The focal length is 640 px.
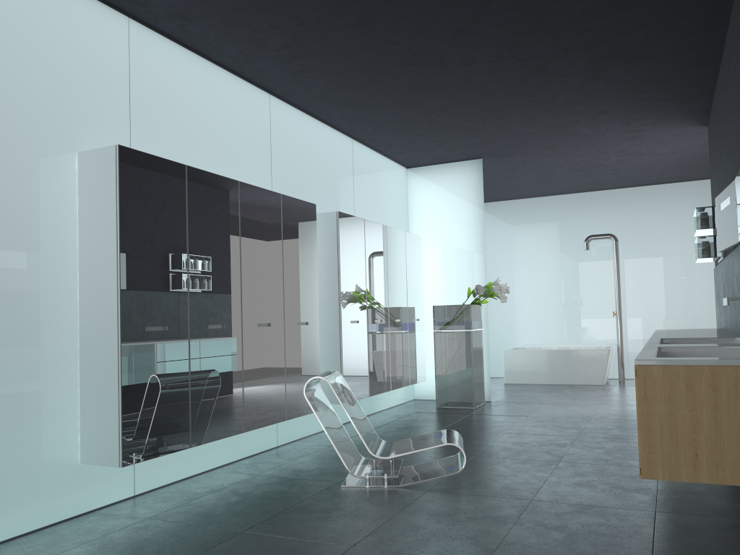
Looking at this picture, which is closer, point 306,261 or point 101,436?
point 101,436

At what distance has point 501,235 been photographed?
13692 millimetres

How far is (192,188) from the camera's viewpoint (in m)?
5.11

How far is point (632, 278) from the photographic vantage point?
1258 cm

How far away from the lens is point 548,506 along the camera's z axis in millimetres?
4368

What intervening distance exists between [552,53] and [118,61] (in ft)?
12.7

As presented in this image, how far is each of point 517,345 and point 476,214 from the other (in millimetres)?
4439

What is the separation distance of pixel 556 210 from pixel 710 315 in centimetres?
352

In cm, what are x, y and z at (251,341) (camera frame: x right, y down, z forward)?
(-106, 45, 574)

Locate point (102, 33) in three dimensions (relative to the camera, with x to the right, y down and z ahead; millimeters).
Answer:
(-2029, -1954, 4855)

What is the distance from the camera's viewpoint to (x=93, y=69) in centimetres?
476

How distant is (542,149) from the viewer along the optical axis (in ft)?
31.6

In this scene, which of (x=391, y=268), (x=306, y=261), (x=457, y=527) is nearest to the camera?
(x=457, y=527)

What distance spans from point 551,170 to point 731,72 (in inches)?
216

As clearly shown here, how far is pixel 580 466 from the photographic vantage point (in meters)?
5.50

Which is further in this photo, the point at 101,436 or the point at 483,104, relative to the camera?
the point at 483,104

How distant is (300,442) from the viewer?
696cm

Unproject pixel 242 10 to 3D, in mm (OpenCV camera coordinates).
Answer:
(-1011, -2227, 5079)

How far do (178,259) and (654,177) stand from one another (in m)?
9.81

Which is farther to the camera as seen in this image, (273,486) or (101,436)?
(273,486)

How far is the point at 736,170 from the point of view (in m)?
5.54

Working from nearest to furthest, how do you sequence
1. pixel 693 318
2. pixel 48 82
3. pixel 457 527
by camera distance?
pixel 457 527, pixel 48 82, pixel 693 318

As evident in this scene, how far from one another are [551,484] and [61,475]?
3.56 m
